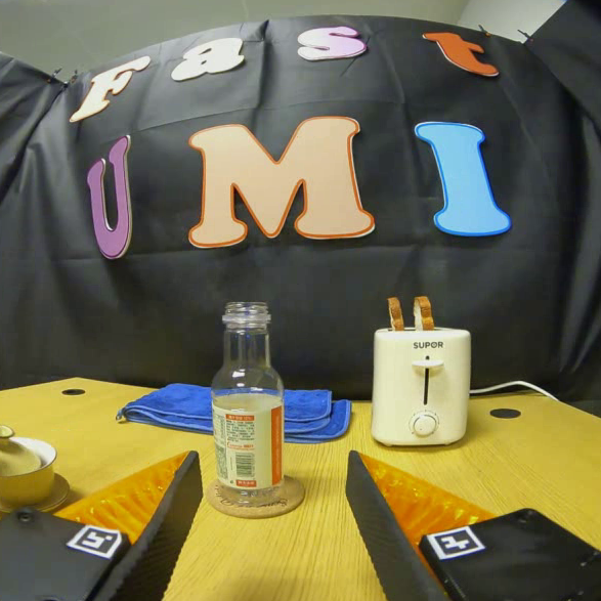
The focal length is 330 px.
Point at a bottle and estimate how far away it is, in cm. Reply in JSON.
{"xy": [246, 383], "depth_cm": 24.3}
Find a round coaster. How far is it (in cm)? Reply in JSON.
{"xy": [292, 488], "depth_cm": 27.7}
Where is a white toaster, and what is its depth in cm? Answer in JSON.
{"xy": [419, 357], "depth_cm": 34.6}
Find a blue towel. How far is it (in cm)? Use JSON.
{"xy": [173, 406], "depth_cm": 50.0}
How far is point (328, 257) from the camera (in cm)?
58.2
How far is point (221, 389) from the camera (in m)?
0.24
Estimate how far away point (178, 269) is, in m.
0.67
